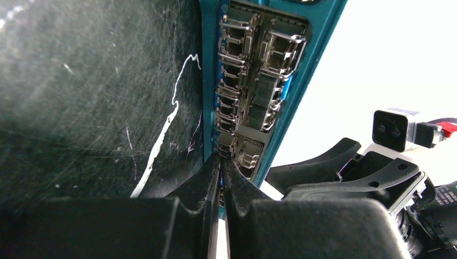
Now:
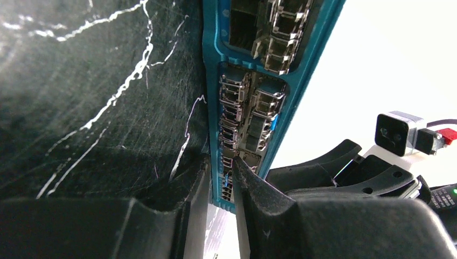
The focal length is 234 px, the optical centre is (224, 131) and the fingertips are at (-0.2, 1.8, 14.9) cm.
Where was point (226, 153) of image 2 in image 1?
[223, 139]
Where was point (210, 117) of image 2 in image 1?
[205, 91]
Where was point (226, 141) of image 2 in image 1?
[224, 118]
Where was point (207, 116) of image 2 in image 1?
[201, 88]
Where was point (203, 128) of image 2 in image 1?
[196, 104]
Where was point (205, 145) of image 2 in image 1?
[197, 129]
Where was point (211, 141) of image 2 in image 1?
[205, 126]
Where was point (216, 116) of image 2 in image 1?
[212, 89]
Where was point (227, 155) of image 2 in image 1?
[224, 142]
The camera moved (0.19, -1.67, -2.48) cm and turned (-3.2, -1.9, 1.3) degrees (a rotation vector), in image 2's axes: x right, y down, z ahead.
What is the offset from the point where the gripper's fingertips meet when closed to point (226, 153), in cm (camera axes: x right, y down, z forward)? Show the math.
Same point in image 1: (223, 139)
Lens distortion: small
Without the rotation = (223, 139) rotated by (3.2, 1.9, -1.3) degrees = (231, 126)
Disparity in y = 126 − 153 = -27 px
Pixels from centre = 126 − 131 = -5 px
Depth = (focal length × move down − pixels from centre × move ahead) / disparity = (234 × (-1.67) − (-5) × (-2.48)) / (-27) = (-390.78 − 12.4) / (-27) = -403.18 / (-27) = 14.9 cm
Right of the camera = (x − centre x) × depth / focal length = (226 − 224) × 14.9 / 234 = 0.1 cm
Down from the camera = (y − centre y) × depth / focal length = (153 − 131) × 14.9 / 234 = 1.4 cm
Offset = (right, down, depth) − fingertips = (0.1, 1.4, 14.9) − (-0.2, 1.8, 14.9) = (0.3, -0.4, 0.0) cm
Would closing now pinch that exact spot? yes
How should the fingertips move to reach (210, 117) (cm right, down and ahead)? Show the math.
Same point in image 1: (205, 91)
Lens distortion: small
Without the rotation = (205, 91) rotated by (3.2, 1.9, -1.3) degrees = (212, 78)
Disparity in y = 78 − 117 = -39 px
Pixels from centre = 78 − 131 = -53 px
Depth = (focal length × move down − pixels from centre × move ahead) / disparity = (234 × (-1.67) − (-53) × (-2.48)) / (-39) = (-390.78 − 131.44) / (-39) = -522.22 / (-39) = 13.4 cm
Right of the camera = (x − centre x) × depth / focal length = (210 − 224) × 13.4 / 234 = -0.8 cm
Down from the camera = (y − centre y) × depth / focal length = (117 − 131) × 13.4 / 234 = -0.8 cm
Offset = (right, down, depth) − fingertips = (-0.8, -0.8, 13.4) − (-0.2, 1.8, 14.9) = (-0.6, -2.6, -1.5) cm
Would closing now pinch that exact spot? no
